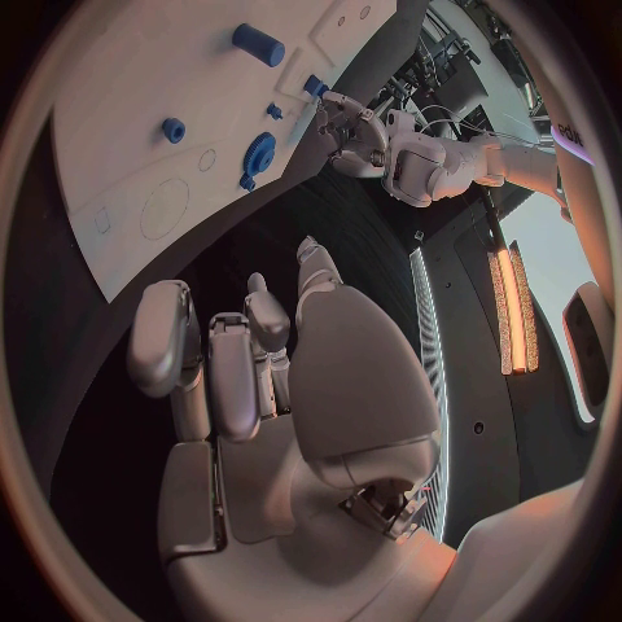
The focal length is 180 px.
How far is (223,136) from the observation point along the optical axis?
0.142 metres

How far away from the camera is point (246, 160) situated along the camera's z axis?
204 mm

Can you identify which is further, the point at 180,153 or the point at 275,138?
the point at 275,138

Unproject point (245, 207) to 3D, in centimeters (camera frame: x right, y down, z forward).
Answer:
(-14.0, -18.9, 36.3)

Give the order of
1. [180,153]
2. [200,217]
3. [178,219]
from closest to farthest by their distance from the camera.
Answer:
[180,153], [178,219], [200,217]

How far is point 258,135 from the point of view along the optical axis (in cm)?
19.1

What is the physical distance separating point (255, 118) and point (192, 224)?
142mm

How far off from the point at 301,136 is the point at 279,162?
67 mm

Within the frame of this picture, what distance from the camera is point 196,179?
0.154m

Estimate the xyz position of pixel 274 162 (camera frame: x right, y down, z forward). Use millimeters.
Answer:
(-64, -236, 298)

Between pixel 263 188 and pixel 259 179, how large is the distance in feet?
0.232

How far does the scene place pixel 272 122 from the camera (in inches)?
7.58

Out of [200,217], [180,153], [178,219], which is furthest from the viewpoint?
[200,217]

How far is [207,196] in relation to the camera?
194 mm

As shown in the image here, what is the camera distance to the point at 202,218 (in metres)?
0.217

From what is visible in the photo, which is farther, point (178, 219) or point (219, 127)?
point (178, 219)

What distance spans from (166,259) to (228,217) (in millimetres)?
154

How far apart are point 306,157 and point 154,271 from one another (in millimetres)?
472

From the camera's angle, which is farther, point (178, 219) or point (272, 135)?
point (272, 135)

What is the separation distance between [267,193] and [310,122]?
7.43 inches

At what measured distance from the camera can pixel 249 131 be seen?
17.0 cm

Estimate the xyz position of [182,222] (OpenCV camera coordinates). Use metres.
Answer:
(-0.158, -0.090, 0.179)

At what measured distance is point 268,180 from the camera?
1.138 feet
